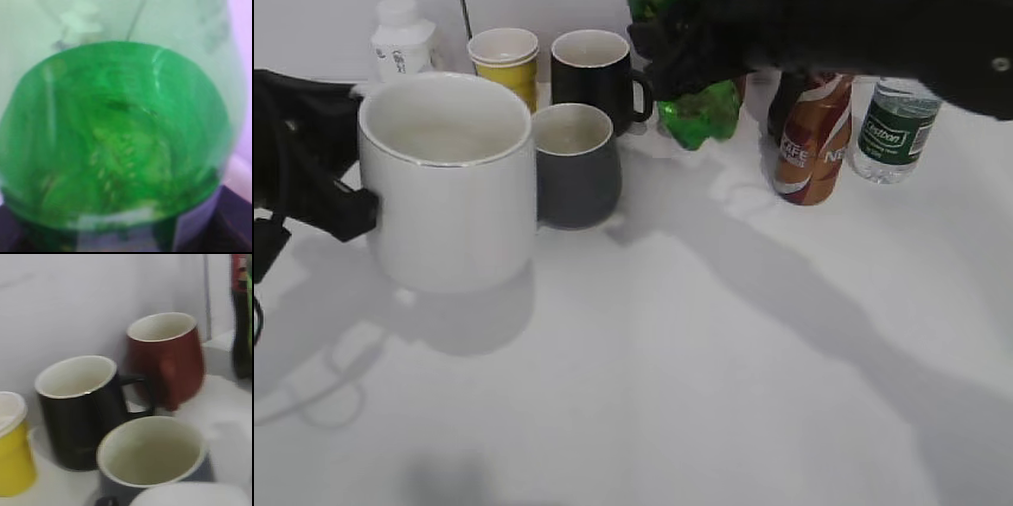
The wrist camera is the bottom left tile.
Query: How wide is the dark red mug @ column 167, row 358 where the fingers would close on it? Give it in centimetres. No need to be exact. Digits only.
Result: 9
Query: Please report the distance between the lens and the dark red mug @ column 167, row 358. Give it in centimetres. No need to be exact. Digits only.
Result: 44
